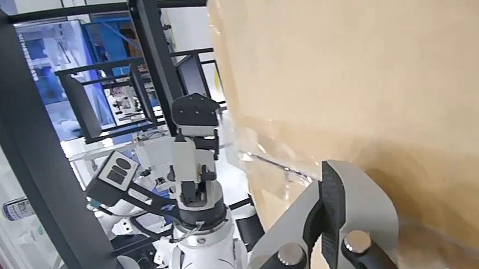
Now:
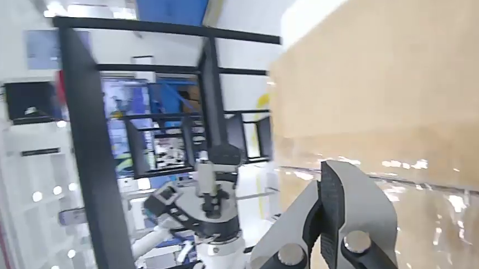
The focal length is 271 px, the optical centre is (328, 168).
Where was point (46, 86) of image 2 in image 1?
out of view
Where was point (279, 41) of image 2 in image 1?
out of view
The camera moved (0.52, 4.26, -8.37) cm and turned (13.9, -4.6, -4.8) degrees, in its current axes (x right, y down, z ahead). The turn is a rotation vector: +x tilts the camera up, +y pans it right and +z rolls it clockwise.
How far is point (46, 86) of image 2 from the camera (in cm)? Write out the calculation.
Match in image 1: out of view, so can't triangulate
Depth by eye ≈ 254.4 cm
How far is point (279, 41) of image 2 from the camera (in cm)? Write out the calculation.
Match in image 1: out of view, so can't triangulate
Depth by eye ≈ 83.1 cm
